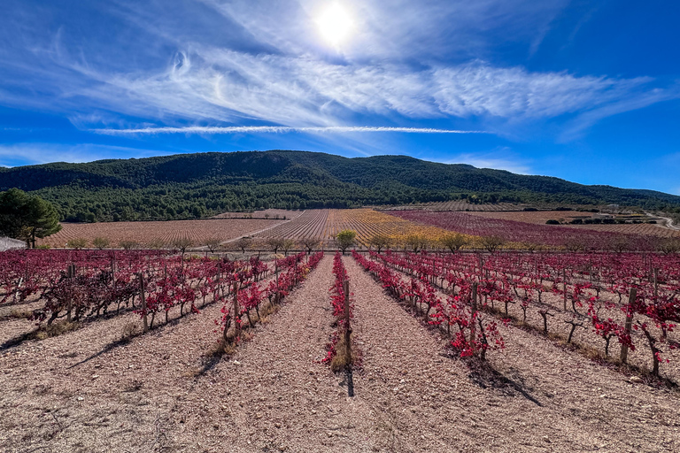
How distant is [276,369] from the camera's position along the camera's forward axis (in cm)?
716

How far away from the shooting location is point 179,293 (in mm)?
11062

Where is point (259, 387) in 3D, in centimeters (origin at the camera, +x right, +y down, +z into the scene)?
(-173, 347, 632)

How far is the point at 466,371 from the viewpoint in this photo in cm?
704

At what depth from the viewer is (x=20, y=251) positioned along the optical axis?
27.9 metres

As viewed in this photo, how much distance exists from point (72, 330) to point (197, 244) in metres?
48.8

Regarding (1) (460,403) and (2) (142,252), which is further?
(2) (142,252)

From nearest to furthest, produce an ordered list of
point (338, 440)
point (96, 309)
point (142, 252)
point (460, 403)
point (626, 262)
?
point (338, 440), point (460, 403), point (96, 309), point (626, 262), point (142, 252)

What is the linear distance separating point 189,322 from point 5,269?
46.5ft

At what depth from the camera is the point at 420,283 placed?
19234 mm

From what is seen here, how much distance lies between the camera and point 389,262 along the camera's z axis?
104ft

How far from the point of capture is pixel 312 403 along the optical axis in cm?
573

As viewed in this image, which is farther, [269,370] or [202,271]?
[202,271]

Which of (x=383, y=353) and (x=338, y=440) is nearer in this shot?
(x=338, y=440)

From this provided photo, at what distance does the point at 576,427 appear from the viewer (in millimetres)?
4906

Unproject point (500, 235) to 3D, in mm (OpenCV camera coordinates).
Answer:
(30641, 1773, 55812)

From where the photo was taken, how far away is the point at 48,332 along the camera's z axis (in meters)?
9.02

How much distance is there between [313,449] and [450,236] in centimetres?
4360

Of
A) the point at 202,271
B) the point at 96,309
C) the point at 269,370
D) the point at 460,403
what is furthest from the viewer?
the point at 202,271

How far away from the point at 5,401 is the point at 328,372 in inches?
245

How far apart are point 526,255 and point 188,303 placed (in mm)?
37731

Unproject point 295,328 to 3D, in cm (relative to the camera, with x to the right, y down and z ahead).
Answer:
(-157, 358, 1025)

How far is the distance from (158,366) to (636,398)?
34.0 ft
